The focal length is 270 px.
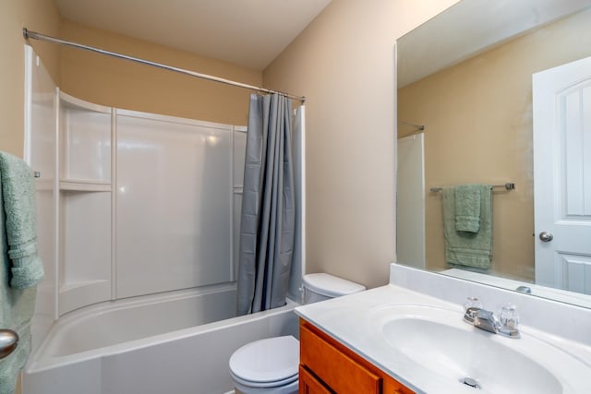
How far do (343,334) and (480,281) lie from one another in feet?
1.89

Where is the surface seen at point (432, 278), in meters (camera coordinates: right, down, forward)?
(0.56, 0.33, 1.11)

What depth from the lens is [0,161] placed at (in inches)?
31.7

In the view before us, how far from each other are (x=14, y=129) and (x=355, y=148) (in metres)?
1.58

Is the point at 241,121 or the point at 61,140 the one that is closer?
the point at 61,140

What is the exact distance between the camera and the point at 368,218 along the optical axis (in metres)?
1.48

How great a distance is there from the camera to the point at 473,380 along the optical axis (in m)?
0.77

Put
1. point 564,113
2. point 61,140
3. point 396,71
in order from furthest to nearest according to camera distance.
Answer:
point 61,140 → point 396,71 → point 564,113

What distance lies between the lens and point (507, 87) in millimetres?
957

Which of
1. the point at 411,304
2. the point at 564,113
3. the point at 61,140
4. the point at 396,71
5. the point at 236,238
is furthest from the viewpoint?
the point at 236,238

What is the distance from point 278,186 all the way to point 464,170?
109 centimetres

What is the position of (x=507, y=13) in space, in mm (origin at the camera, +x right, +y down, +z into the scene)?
(762, -661, 974)

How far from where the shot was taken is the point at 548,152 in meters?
0.86

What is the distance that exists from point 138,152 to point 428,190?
2.02 meters

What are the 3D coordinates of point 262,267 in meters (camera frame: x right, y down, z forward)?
(-0.22, 0.47, 1.80)

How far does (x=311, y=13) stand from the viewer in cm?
188

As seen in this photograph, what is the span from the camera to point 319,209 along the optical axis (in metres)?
1.87

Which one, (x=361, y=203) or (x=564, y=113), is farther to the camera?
(x=361, y=203)

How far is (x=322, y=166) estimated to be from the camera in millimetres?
1847

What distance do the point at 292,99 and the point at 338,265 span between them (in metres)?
1.22

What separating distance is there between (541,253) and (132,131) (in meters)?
2.45

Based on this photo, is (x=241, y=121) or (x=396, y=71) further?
(x=241, y=121)

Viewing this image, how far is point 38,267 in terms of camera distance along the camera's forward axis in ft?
2.87
